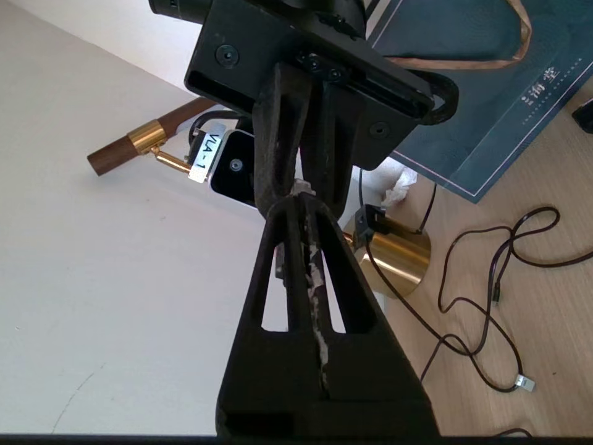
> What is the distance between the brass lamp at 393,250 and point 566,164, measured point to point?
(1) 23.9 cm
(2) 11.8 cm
1
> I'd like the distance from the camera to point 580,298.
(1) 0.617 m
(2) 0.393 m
2
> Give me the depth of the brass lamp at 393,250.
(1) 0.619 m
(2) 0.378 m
1
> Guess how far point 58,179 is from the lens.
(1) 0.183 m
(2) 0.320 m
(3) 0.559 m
3
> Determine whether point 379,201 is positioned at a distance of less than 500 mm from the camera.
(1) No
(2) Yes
1
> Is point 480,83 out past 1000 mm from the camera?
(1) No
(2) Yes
1
